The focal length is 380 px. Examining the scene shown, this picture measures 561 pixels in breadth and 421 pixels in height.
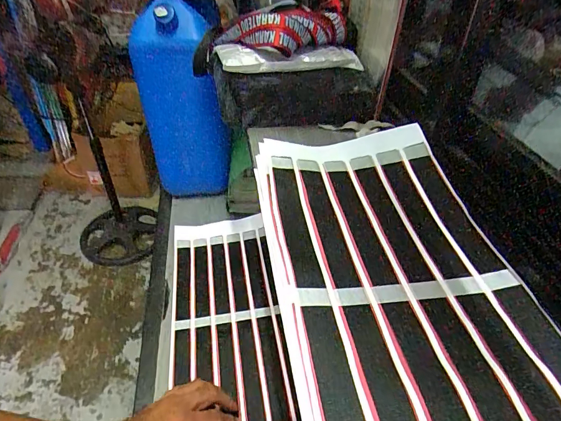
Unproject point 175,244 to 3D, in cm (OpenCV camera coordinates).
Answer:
(-22.2, 7.2, 80.0)

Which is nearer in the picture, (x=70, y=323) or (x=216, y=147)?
(x=216, y=147)

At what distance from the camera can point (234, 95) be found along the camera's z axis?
60.9 cm

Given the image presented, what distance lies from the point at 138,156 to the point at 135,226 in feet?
1.74

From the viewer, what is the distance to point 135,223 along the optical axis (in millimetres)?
1962

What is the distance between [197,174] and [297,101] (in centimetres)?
38.5

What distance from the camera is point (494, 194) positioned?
42.9 centimetres

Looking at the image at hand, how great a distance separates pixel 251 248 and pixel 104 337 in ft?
3.26

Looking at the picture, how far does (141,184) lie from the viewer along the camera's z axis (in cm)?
227.6

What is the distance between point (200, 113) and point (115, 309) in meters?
1.18

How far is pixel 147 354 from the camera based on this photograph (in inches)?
56.47

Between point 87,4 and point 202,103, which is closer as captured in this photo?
point 202,103

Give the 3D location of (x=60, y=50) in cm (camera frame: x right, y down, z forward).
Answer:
(-134.8, -98.1, 231.4)

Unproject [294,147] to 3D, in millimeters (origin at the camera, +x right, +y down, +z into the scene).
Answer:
(19, -82, 491)

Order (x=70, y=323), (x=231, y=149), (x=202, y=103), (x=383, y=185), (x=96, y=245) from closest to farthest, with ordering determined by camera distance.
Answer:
(x=383, y=185) → (x=202, y=103) → (x=231, y=149) → (x=70, y=323) → (x=96, y=245)

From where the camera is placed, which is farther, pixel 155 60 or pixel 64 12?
pixel 64 12

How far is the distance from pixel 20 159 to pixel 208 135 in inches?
86.31

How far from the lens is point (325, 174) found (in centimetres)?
47.5

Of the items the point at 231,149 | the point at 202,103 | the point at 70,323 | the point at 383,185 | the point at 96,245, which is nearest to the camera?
the point at 383,185

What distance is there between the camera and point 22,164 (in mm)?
2356

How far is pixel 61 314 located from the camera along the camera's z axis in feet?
5.19

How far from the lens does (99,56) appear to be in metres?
2.24

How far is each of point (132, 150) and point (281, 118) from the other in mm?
1890
